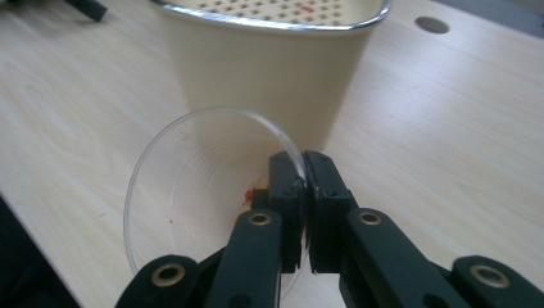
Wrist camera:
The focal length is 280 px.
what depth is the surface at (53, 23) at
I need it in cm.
about 34.4 cm

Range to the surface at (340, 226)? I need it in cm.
about 7.6 cm

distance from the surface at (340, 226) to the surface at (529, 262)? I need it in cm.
about 23.3 cm

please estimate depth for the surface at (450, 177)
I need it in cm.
about 25.1 cm

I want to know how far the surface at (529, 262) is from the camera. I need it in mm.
about 212 mm

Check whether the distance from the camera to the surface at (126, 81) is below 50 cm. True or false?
true

